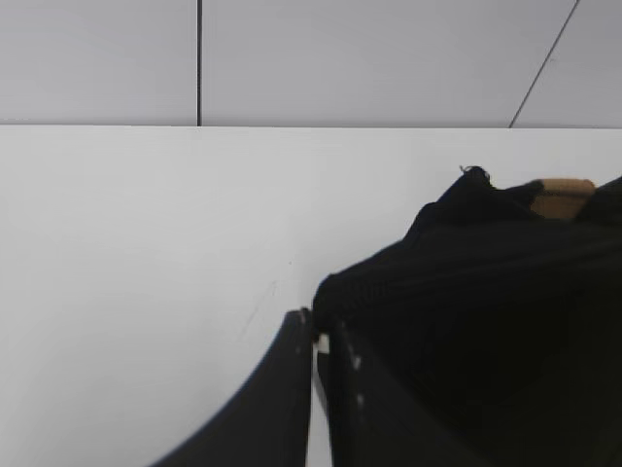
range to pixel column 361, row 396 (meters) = 0.080
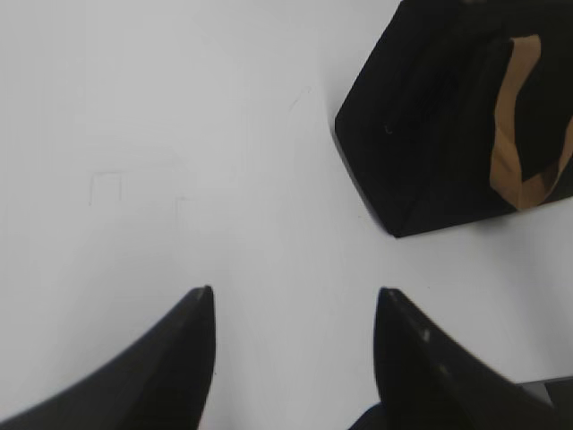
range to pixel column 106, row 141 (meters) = 0.461
